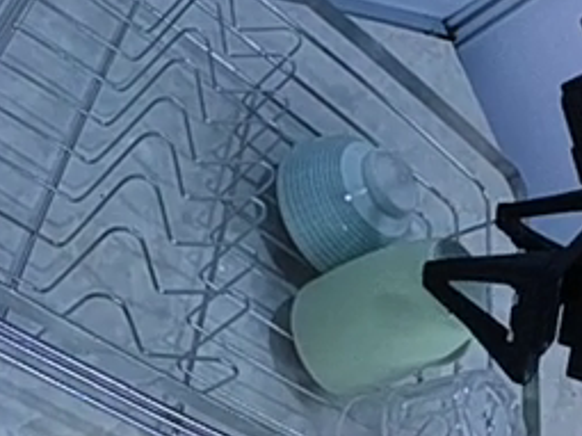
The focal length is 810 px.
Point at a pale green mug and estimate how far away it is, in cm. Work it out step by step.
Location: (370, 327)
Opposite edges: (365, 254), (406, 375)
Apparent span = √((406 - 365)² + (375 - 254)²) = 128 px
True span ≈ 7.7 cm
Distance = focal length · true span / apparent span = 810 · 7.7 / 128 = 48.7 cm
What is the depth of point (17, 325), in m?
0.310
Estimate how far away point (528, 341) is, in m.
0.381
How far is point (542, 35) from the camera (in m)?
0.924
